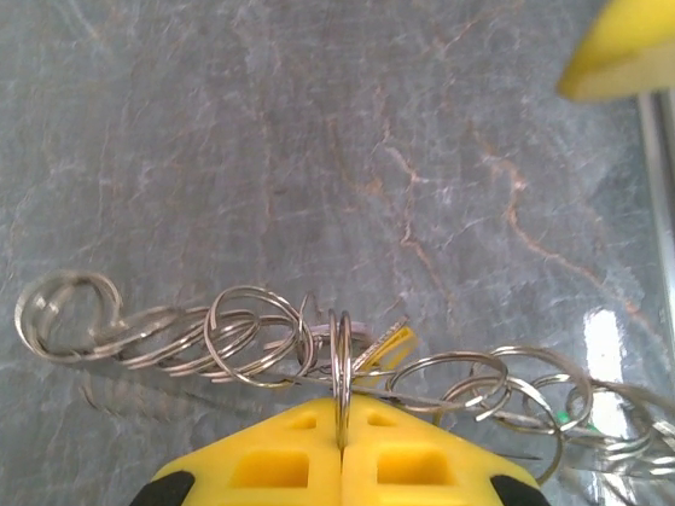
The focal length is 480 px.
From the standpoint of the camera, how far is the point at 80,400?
0.267 meters

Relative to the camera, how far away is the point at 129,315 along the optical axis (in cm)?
28.8

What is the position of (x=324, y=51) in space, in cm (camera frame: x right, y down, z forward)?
(-1.1, -16.2, 37.8)

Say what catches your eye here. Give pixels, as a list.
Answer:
- keyring (244, 335)

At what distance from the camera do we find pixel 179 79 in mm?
380

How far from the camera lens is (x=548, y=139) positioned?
1.035ft

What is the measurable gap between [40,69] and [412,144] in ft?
1.086

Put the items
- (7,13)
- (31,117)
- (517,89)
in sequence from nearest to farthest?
(517,89), (31,117), (7,13)

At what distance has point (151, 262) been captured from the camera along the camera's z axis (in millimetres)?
304

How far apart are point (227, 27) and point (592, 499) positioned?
1.370ft

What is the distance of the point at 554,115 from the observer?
32.4 centimetres

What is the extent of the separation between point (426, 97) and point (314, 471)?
12.58 inches

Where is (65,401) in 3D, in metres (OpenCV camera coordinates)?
(-0.154, 0.084, 0.268)

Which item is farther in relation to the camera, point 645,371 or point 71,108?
point 71,108

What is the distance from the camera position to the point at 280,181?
0.323 meters

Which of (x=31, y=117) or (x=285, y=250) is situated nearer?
(x=285, y=250)

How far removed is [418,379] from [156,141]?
0.830 ft

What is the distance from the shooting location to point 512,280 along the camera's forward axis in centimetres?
27.3
